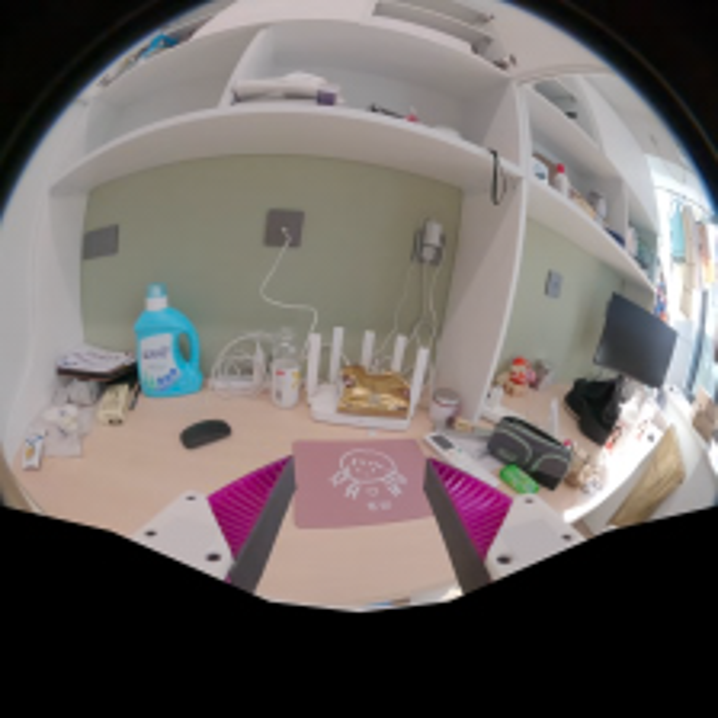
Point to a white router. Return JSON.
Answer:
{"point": [360, 421]}
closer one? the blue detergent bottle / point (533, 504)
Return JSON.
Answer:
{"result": "point (533, 504)"}
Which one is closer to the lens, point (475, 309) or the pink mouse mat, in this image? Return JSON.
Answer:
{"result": "pink mouse mat"}
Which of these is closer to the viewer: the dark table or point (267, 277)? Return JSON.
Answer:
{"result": null}
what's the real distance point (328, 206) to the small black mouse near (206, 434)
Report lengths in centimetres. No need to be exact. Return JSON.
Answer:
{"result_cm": 58}
